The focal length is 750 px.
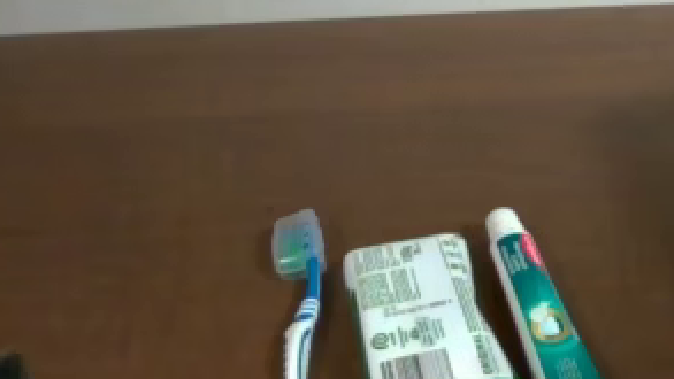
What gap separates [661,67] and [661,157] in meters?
0.124

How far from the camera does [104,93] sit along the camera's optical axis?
0.543 metres

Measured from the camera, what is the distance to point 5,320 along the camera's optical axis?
36.2cm

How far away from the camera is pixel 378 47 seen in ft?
1.897

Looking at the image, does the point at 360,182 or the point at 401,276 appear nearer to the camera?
the point at 401,276

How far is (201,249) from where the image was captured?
0.392m

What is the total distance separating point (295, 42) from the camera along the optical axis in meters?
0.591

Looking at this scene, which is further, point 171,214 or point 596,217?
point 171,214

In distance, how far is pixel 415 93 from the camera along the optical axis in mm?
511

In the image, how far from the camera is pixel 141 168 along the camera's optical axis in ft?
1.500

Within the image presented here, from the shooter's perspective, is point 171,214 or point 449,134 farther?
point 449,134

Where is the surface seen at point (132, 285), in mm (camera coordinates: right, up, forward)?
(-97, -46, 374)

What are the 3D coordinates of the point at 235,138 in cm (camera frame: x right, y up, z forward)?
(-6.3, 3.3, 47.8)

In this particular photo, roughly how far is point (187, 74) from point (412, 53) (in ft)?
0.552

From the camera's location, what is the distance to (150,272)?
380 millimetres

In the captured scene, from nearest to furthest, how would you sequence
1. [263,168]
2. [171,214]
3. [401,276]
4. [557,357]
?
[557,357]
[401,276]
[171,214]
[263,168]

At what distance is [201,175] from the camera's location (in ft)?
1.463

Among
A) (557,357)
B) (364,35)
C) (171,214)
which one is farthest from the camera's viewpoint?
(364,35)

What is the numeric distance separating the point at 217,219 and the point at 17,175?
0.136 m

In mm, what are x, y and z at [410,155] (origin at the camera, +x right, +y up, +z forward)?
(45, 21, 449)

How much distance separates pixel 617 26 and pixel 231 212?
14.29 inches

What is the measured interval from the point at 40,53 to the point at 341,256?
35.3 centimetres

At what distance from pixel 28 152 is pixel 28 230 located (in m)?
0.083
